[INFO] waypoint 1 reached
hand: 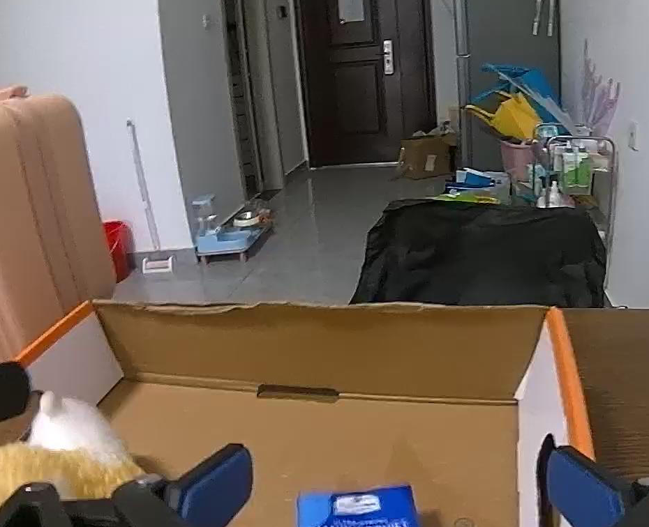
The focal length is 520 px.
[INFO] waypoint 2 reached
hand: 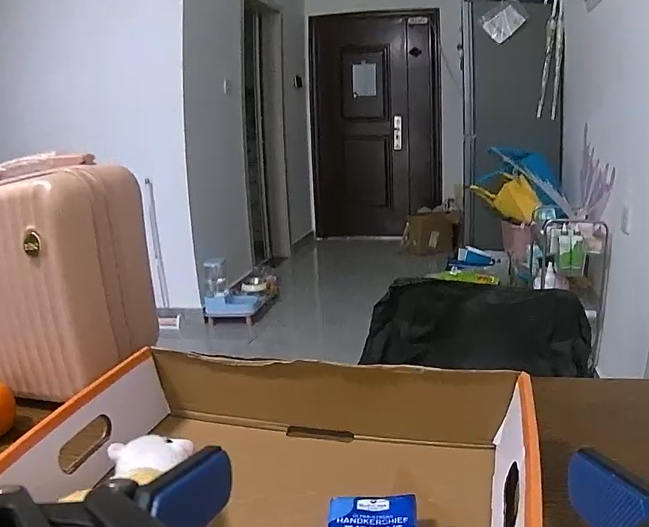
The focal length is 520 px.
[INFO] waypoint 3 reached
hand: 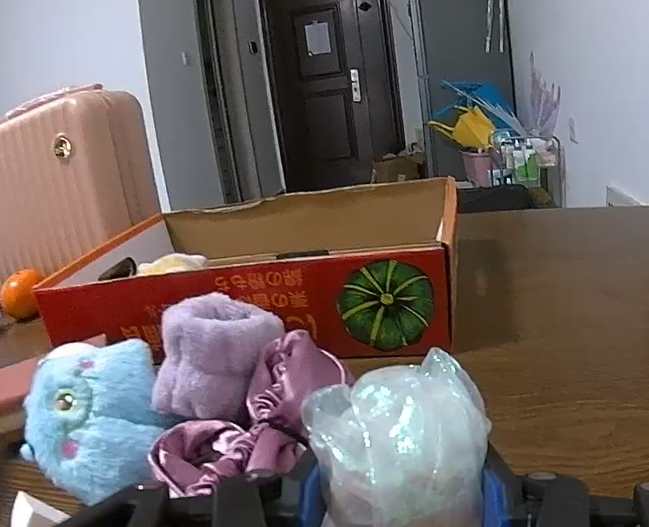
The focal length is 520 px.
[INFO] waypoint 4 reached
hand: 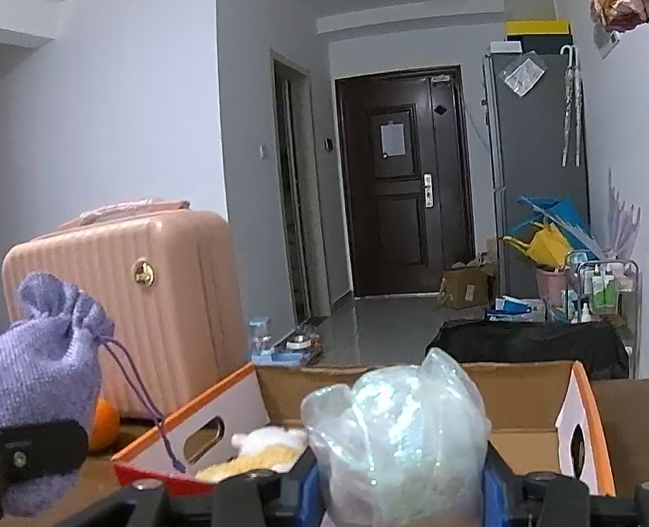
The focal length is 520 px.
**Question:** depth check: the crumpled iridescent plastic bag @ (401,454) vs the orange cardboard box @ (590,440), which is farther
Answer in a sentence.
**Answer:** Given the crumpled iridescent plastic bag @ (401,454) and the orange cardboard box @ (590,440), the farther one from the lens is the orange cardboard box.

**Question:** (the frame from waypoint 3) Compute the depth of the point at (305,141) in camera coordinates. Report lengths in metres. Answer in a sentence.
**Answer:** Measured from the camera, the point at (305,141) is 4.82 m away.

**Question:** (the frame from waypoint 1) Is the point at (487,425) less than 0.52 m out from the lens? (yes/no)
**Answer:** yes

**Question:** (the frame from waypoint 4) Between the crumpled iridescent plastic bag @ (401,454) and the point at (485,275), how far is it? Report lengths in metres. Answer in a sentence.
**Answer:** The distance separating the point at (485,275) and the crumpled iridescent plastic bag @ (401,454) is roughly 4.14 m.

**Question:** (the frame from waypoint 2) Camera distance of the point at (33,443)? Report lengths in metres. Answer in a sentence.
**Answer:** The point at (33,443) has a depth from the camera of 0.31 m.

